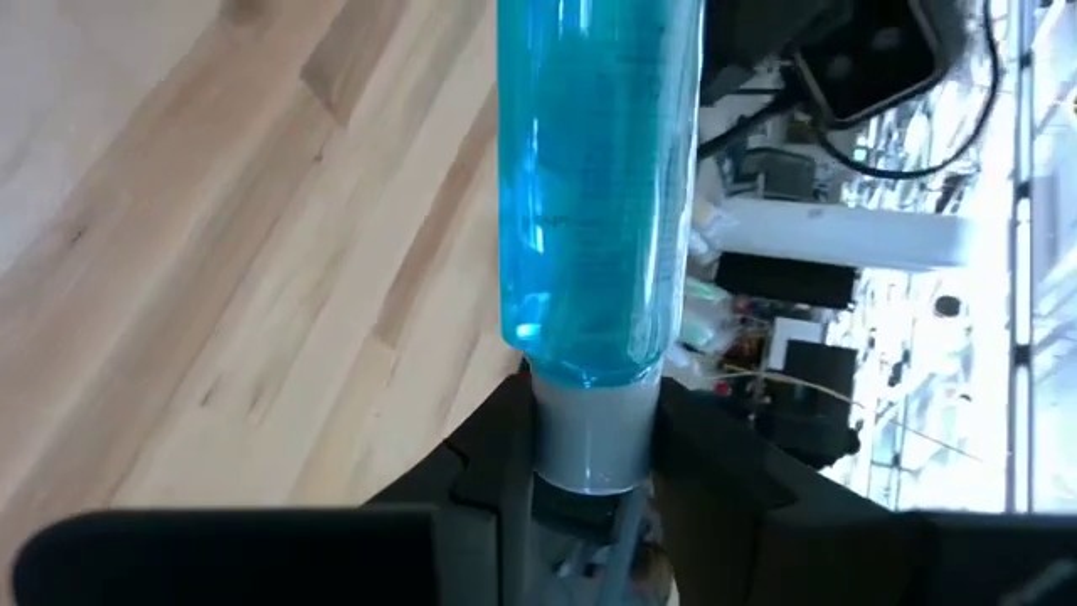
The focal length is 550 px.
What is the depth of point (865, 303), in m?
4.002
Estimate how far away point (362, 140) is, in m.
0.319
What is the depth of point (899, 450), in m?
3.610
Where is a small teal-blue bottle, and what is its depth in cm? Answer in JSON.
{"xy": [596, 56], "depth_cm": 7.1}
